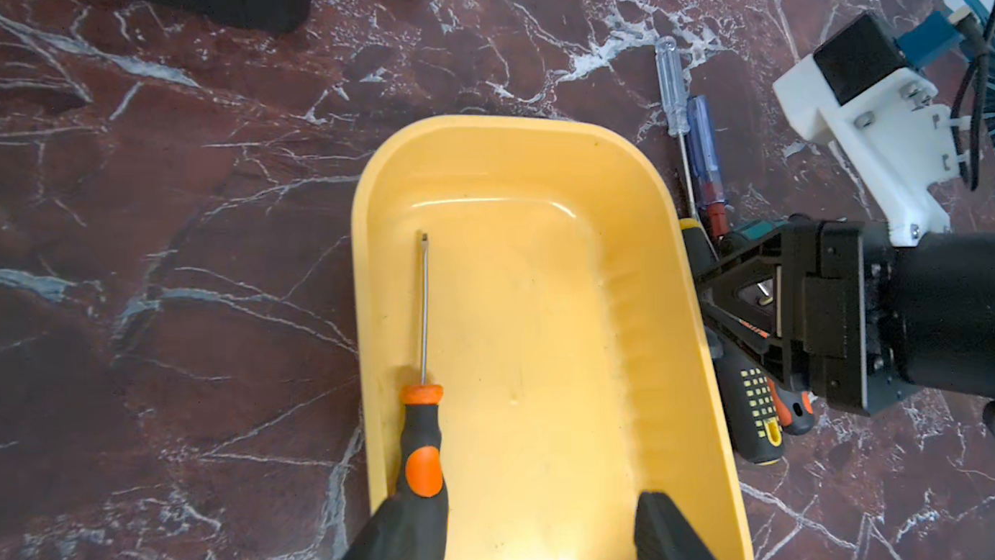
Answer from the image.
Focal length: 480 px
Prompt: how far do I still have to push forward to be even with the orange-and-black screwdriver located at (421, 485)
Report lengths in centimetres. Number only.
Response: 8.1

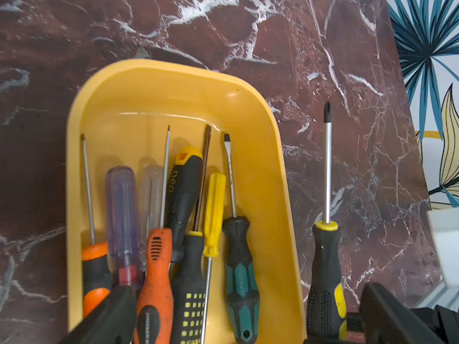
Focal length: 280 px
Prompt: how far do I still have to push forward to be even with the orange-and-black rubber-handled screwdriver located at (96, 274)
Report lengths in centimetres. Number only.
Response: 6.3

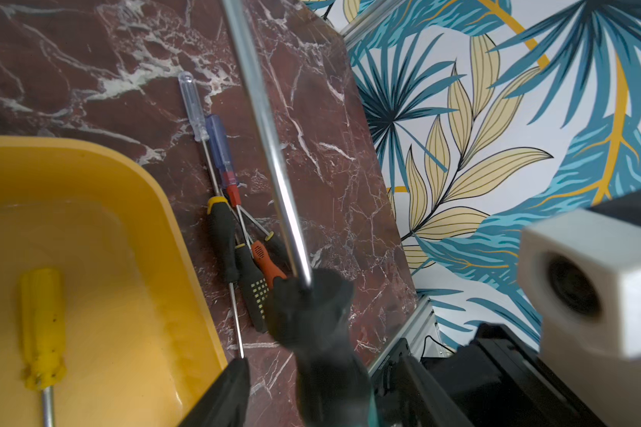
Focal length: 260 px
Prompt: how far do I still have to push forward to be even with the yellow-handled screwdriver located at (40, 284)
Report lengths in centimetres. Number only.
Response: 6.6

